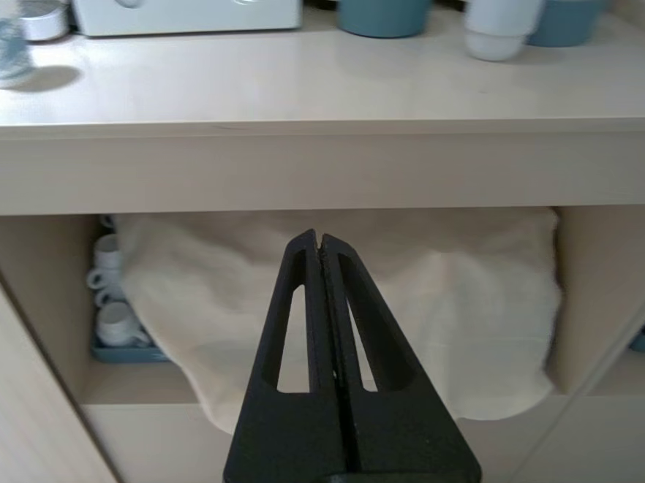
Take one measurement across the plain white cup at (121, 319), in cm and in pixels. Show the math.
Real span ≈ 7.4 cm
Edges: (119, 302), (124, 345)
Apparent span = √((124 - 119)² + (345 - 302)²) = 43 px
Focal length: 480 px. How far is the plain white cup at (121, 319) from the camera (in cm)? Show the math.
Depth = focal length · real span / apparent span = 480 · 7.4 / 43 = 82.6 cm
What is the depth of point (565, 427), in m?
0.84
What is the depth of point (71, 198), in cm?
48.9
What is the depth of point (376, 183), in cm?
48.0
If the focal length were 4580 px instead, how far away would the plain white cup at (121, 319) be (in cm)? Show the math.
Depth = focal length · real span / apparent span = 4580 · 7.4 / 43 = 788.2 cm
